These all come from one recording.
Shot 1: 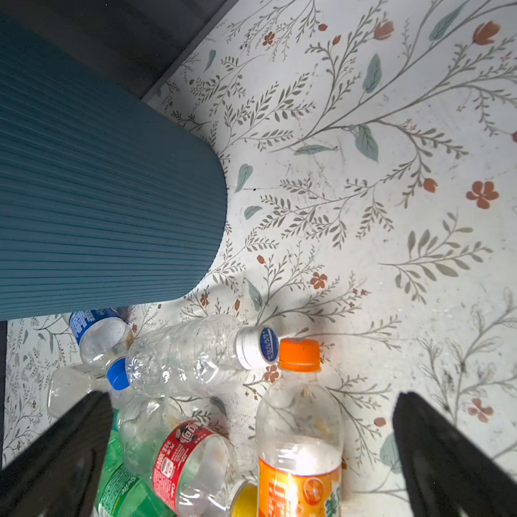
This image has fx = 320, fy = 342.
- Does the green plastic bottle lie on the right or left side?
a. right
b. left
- b. left
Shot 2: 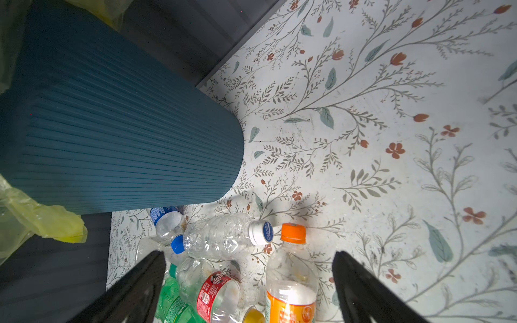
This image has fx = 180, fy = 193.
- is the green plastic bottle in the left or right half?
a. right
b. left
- b. left
